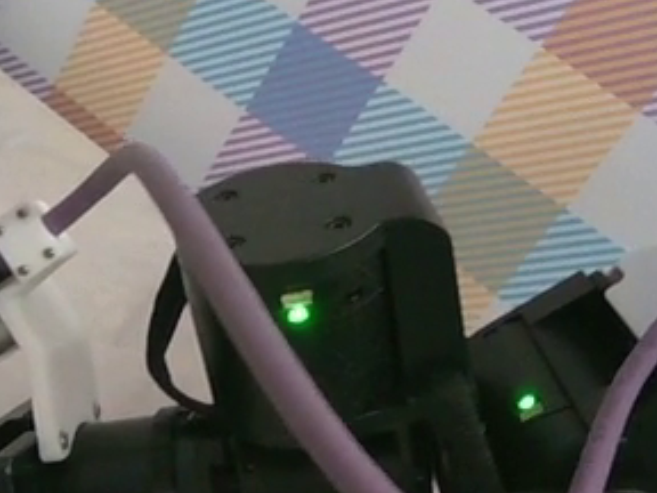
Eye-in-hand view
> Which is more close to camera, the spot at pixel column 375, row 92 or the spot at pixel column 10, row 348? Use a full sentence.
Between the spot at pixel column 10, row 348 and the spot at pixel column 375, row 92, the nearer to the camera turns out to be the spot at pixel column 10, row 348.
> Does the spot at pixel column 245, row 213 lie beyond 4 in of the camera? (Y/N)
Y
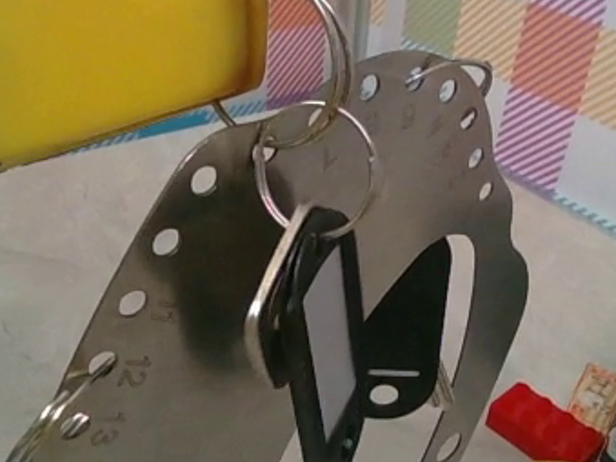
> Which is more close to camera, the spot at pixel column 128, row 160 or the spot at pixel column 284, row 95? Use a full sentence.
Between the spot at pixel column 284, row 95 and the spot at pixel column 128, row 160, the nearer to the camera turns out to be the spot at pixel column 128, row 160.
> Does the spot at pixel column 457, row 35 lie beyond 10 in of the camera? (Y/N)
Y
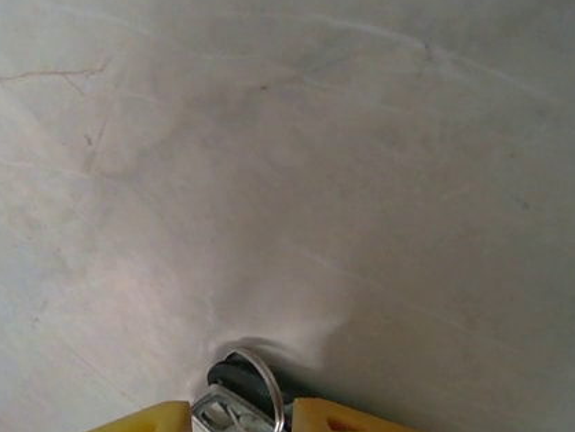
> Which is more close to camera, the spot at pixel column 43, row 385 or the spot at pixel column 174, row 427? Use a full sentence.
Between the spot at pixel column 174, row 427 and the spot at pixel column 43, row 385, the nearer to the camera turns out to be the spot at pixel column 174, row 427.
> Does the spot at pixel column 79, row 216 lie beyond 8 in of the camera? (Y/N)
N
